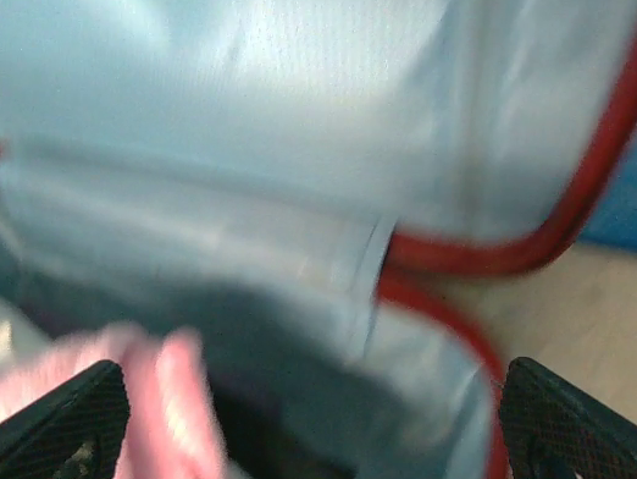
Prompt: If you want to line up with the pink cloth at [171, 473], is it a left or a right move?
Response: The pink cloth at [171, 473]? left.

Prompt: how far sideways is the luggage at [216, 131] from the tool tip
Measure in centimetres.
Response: Just about 4.8 cm to the left.

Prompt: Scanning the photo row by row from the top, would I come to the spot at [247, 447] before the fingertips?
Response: No.

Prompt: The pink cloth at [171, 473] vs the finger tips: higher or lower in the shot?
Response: The pink cloth at [171, 473] is lower in the shot.

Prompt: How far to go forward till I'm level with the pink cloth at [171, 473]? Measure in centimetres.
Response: Approximately 3.9 cm.

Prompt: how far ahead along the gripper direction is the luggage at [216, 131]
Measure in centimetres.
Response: Close to 16.3 cm.

